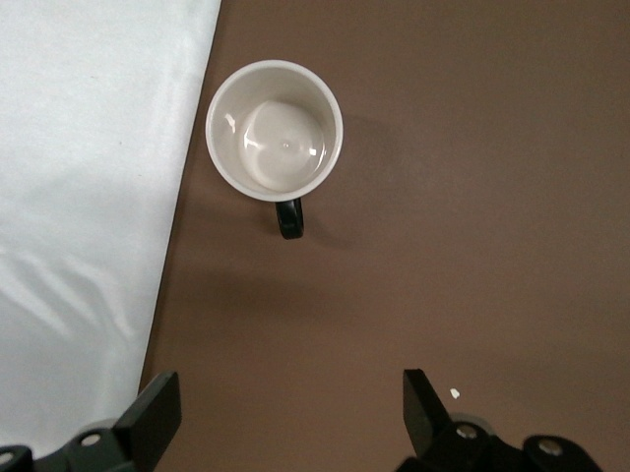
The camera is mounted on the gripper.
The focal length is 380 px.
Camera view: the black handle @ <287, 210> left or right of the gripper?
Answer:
left
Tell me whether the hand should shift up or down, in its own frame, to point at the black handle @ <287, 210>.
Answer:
up
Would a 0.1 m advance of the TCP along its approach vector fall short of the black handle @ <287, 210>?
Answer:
yes
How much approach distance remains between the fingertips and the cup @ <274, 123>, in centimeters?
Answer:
~20 cm
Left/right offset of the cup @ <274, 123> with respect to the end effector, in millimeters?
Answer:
left by 26 mm
